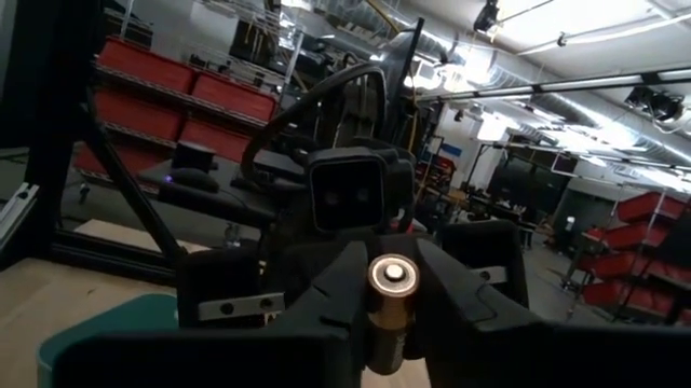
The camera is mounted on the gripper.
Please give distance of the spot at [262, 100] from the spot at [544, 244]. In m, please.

Approximately 4.668 m

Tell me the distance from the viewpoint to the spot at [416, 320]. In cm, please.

Approximately 9.3 cm

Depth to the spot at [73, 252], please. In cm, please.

Approximately 51.9 cm

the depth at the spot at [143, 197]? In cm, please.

Approximately 52.3 cm

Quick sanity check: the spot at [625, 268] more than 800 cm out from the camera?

No

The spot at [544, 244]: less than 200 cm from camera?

No

